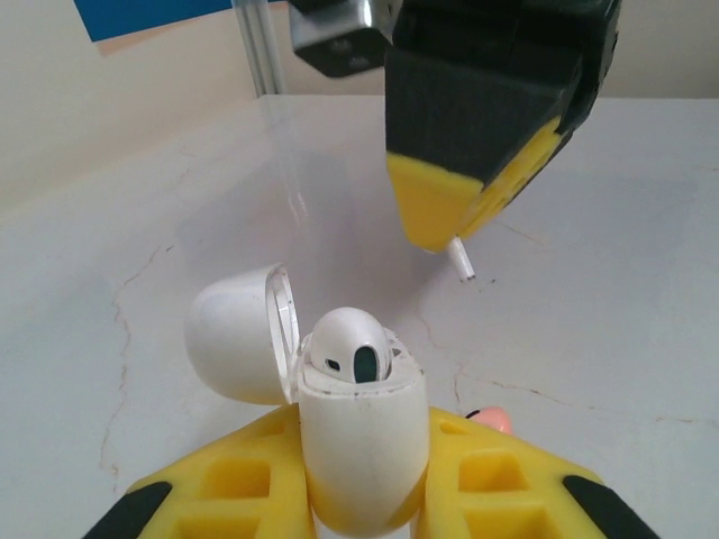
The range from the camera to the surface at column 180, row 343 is 256 mm.
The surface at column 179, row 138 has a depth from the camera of 588 mm.
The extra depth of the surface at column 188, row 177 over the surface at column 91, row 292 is 155 mm.
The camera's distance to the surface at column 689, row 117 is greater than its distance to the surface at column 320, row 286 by 143 mm.
